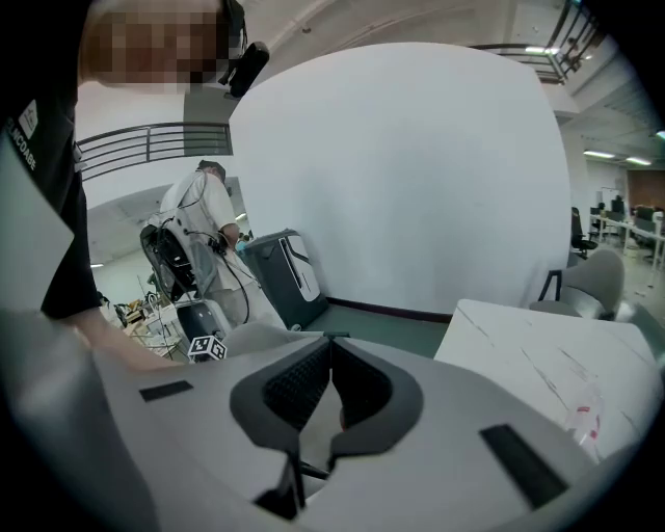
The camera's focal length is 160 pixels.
| the spot at (347, 201) distance from lens | 138 cm |
| greater camera distance (the spot at (286, 313), the spot at (416, 203)) | The spot at (286, 313) |
| est. distance the spot at (341, 261) to the grey appliance @ (282, 275) | 63 cm |
